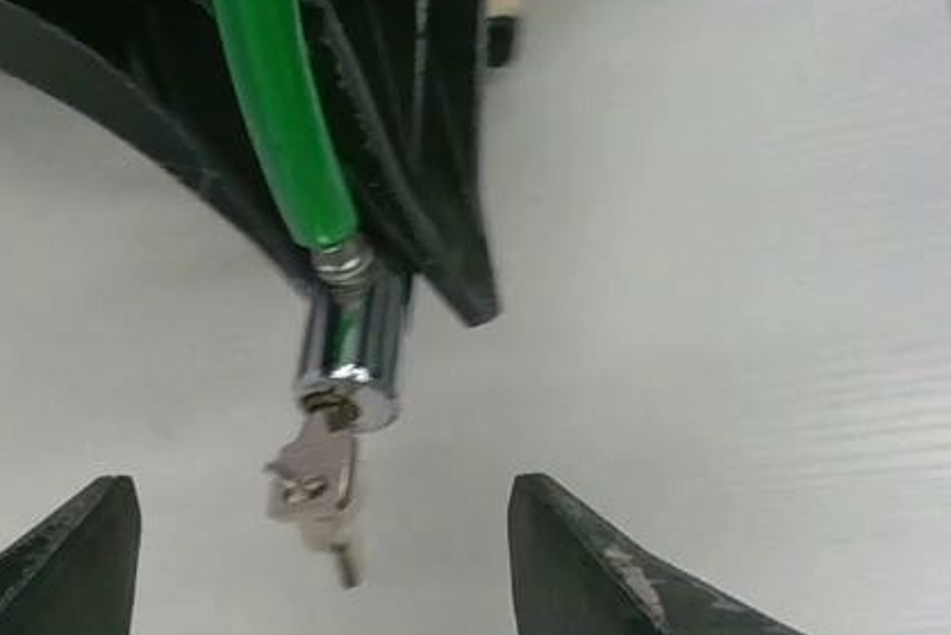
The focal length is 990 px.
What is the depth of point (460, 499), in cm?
34.6
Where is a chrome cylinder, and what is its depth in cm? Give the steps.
Position in the image: (360, 317)
Endpoints: (302, 341), (399, 354)
Apparent size = sqrt((399 - 302)^2 + (354 - 341)^2) = 98 px
True size ≈ 1.9 cm
Distance from the camera = focal length * true size / apparent size = 990 * 1.9 / 98 = 19.2 cm
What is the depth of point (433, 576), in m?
0.34
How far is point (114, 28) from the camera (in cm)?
17.7
